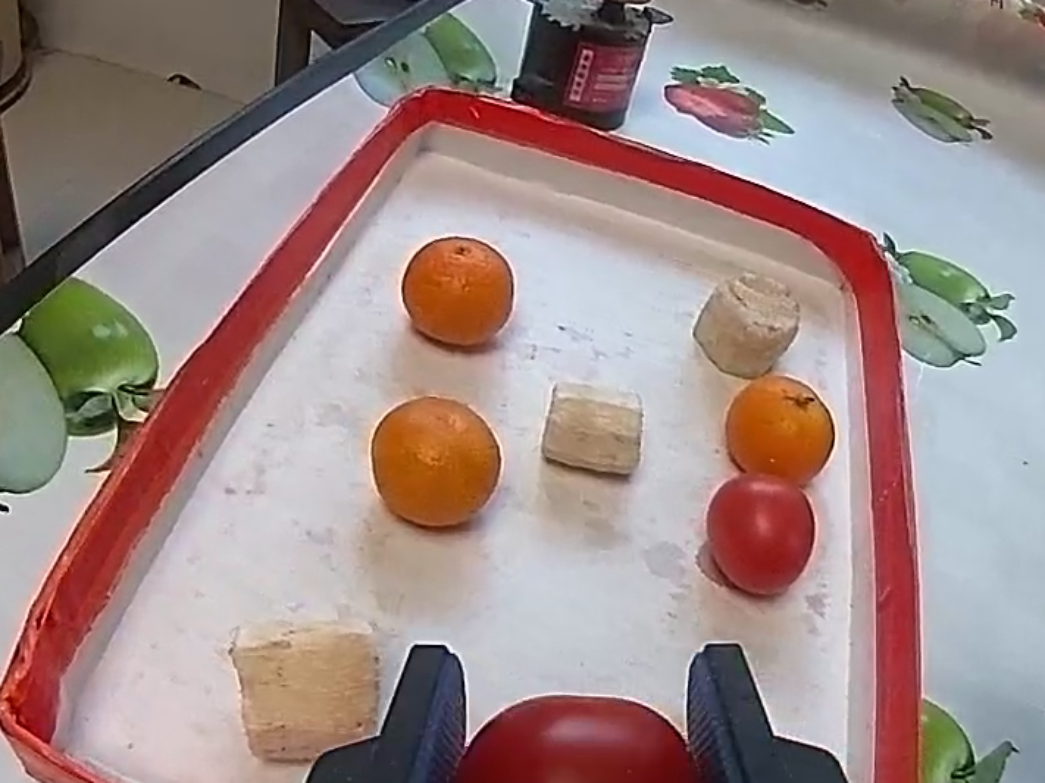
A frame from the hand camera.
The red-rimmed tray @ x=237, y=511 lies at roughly 9.2 inches from the camera.
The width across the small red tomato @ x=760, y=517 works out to 1.2 inches.
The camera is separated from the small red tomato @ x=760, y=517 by 9.6 inches.
